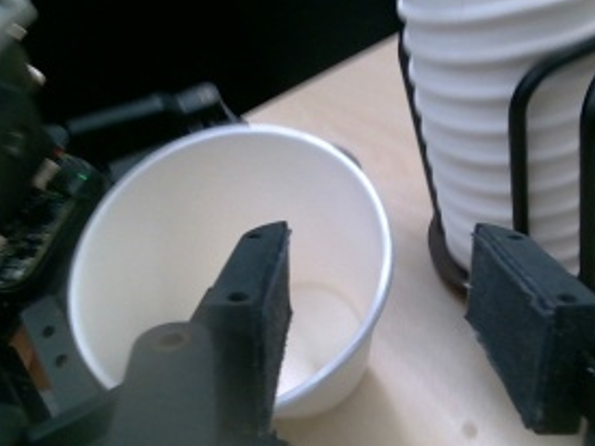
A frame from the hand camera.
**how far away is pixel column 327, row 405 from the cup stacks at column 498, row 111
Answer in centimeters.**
about 14.3 cm

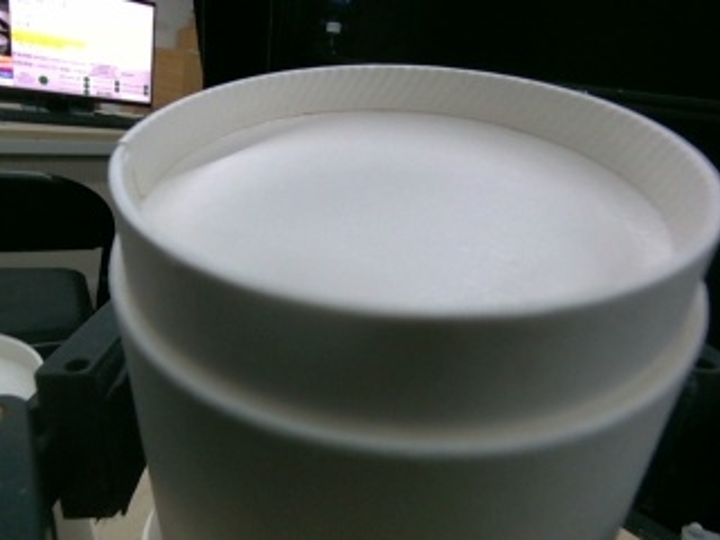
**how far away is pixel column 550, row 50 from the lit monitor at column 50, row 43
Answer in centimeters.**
about 149.0 cm

